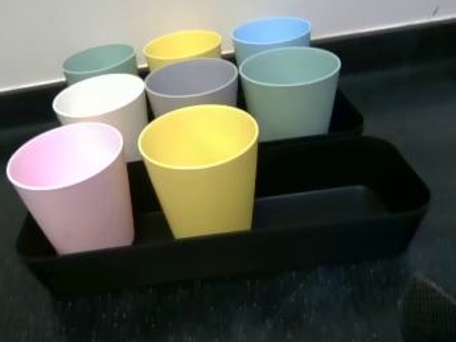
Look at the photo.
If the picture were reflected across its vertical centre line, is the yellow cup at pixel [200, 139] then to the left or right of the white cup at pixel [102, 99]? Left
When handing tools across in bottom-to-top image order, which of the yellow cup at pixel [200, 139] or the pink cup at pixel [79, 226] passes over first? The pink cup
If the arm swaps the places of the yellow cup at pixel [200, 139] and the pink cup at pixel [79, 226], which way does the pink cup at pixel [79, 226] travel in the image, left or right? Right
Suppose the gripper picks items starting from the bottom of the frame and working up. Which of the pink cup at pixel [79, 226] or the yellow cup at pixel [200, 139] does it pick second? The yellow cup
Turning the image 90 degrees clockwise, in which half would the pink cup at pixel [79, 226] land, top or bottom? Top
